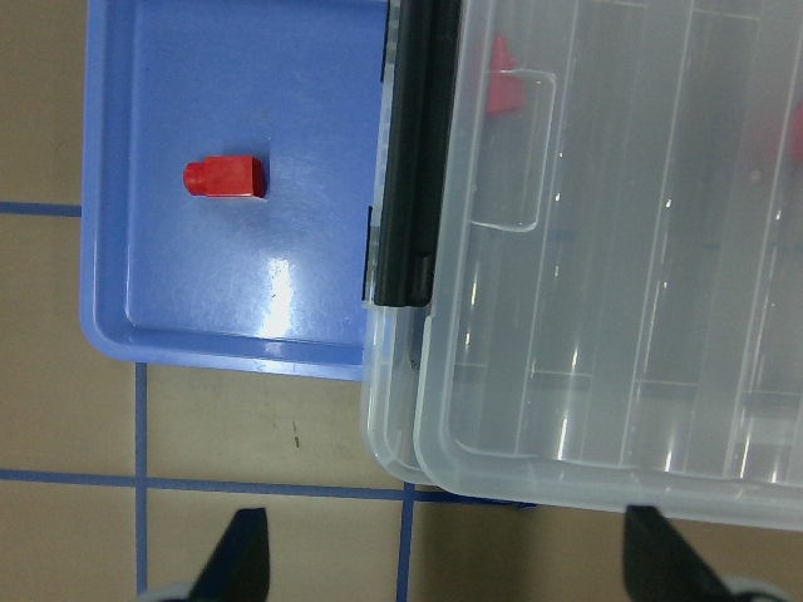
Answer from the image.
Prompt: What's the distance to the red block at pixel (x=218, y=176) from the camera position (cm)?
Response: Maybe 45.6 cm.

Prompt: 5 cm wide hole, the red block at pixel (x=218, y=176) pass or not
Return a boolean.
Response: true

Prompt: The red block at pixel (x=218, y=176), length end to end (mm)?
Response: around 63 mm

